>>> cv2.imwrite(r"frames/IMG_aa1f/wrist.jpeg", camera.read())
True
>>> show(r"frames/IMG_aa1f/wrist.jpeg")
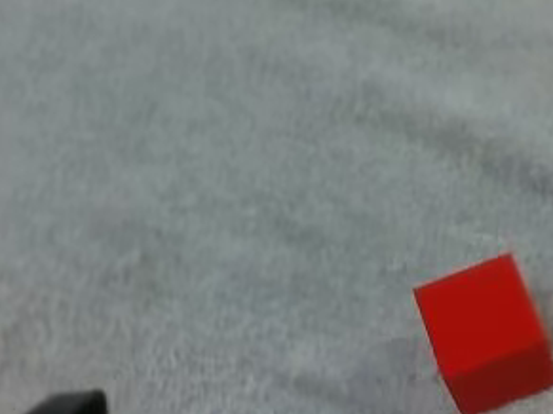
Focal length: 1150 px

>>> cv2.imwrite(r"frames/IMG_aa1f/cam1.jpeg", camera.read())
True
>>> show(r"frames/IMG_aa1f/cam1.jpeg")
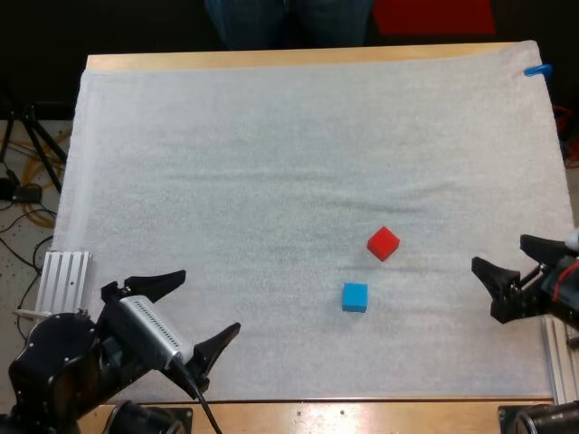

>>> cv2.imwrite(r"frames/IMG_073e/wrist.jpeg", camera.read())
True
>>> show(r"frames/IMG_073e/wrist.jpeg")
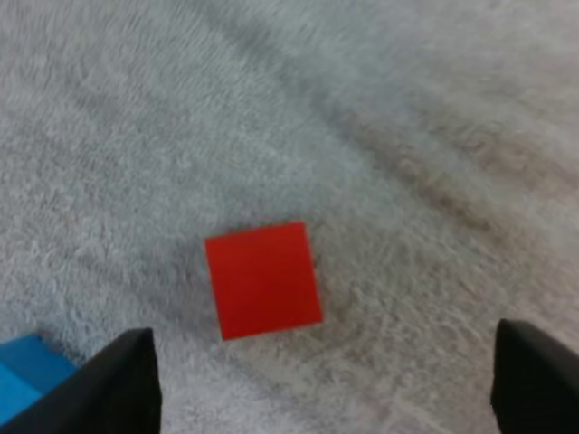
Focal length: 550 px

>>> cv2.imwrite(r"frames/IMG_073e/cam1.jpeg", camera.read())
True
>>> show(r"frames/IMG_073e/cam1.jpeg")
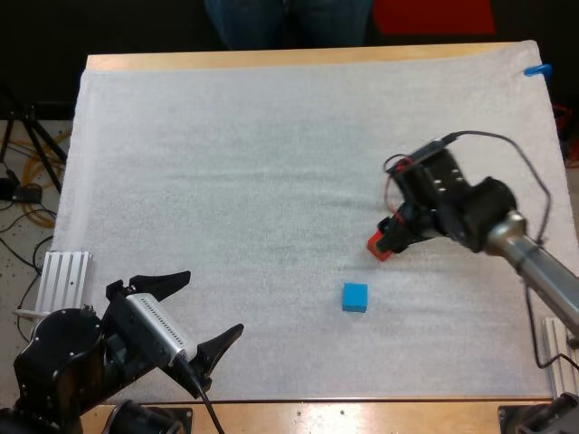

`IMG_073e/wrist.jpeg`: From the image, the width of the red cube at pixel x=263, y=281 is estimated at 4 cm.
